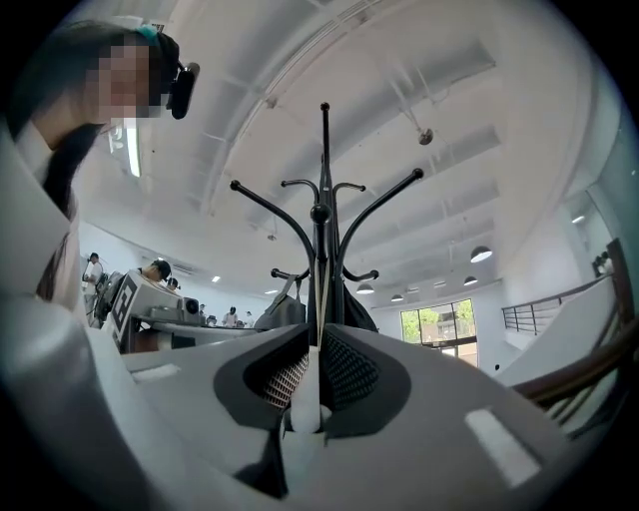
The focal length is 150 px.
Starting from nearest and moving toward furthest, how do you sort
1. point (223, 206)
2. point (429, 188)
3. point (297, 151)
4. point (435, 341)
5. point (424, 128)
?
point (424, 128) → point (297, 151) → point (429, 188) → point (223, 206) → point (435, 341)

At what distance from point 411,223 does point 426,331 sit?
4463 mm

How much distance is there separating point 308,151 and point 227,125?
1234mm

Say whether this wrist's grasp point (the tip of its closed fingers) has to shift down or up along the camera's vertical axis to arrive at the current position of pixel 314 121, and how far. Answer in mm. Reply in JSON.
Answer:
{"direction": "up", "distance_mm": 1849}

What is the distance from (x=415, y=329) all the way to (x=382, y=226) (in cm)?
460.0

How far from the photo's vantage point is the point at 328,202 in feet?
0.96

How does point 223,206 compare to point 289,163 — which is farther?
point 223,206

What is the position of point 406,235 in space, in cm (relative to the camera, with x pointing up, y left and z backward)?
(48.8, -232.3, -365.3)

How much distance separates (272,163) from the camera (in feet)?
7.34

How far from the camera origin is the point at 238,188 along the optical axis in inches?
10.33

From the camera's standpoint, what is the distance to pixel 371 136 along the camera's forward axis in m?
1.82

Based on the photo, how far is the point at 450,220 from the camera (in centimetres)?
299.4

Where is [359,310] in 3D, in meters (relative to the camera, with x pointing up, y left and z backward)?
(-0.098, -0.070, -0.243)

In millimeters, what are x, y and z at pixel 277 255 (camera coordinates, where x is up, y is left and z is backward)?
(-43, 1170, -4138)

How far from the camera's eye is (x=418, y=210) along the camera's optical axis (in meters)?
3.02

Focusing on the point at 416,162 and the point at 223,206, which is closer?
the point at 416,162

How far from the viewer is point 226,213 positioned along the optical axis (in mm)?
3114

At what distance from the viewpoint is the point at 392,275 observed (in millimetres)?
5185

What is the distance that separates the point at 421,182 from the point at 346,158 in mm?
1576

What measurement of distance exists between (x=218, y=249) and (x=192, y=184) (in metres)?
1.59

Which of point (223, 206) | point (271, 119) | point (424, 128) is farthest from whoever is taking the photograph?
point (223, 206)

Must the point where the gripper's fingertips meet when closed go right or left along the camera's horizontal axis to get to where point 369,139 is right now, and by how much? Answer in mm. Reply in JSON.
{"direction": "right", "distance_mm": 762}

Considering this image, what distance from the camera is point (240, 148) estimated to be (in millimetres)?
1835

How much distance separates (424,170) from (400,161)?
0.55 meters

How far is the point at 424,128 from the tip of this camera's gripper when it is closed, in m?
2.04

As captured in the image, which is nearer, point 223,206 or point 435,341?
point 223,206

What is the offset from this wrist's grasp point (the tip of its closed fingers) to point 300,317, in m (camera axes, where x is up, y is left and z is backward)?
(-0.049, 0.023, -0.120)
